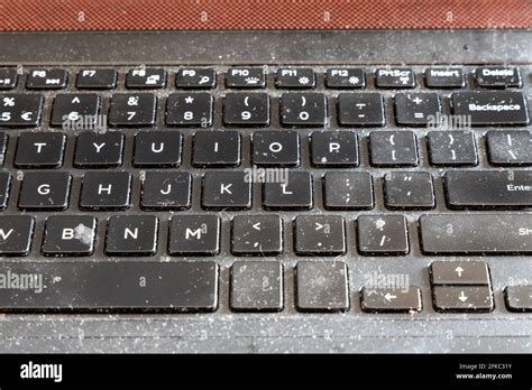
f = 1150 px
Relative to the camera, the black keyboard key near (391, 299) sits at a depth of 30.9 cm.
